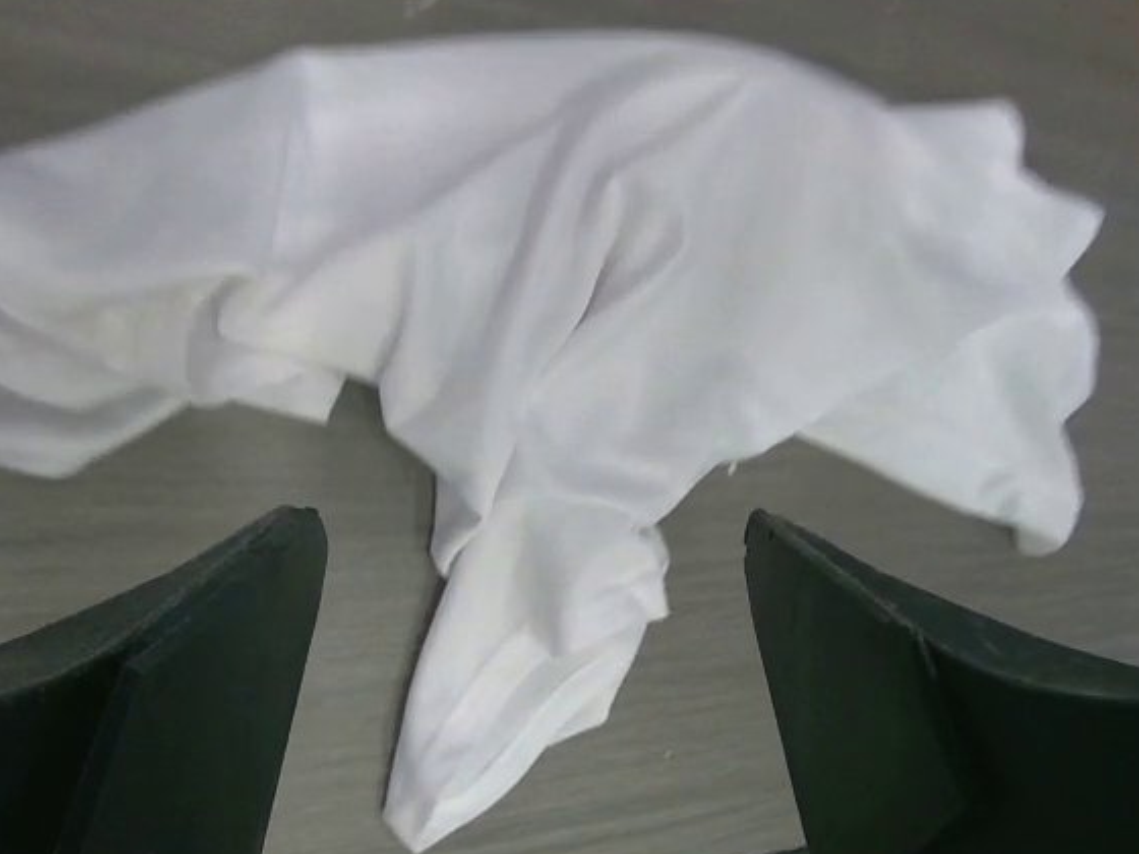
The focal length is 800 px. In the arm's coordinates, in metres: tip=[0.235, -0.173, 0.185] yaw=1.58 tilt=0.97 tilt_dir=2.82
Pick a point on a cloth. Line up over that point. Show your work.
Cloth: pixel (615, 263)
Spot straight below the gripper: (348, 486)
Offset right in the picture ≈ 0.094 m
Offset up in the picture ≈ 0.085 m
Picture right, in the arm's axes = (cos(yaw), sin(yaw)) = (cos(1.58), sin(1.58)) = (-0.009, 1.000)
Picture up, in the arm's axes = (-sin(yaw), cos(yaw)) = (-1.000, -0.009)
Move = offset right · picture right + offset up · picture up = 0.094 · (-0.009, 1.000) + 0.085 · (-1.000, -0.009) = (-0.086, 0.093) m
New position = tip + move = (0.235, -0.173) + (-0.086, 0.093) = (0.149, -0.080) m
Distance to move = √((-0.086)² + 0.093²) = 0.127 m
Lined up before moving (within 0.02 m)? 0.127 ≥ 0.02, so no
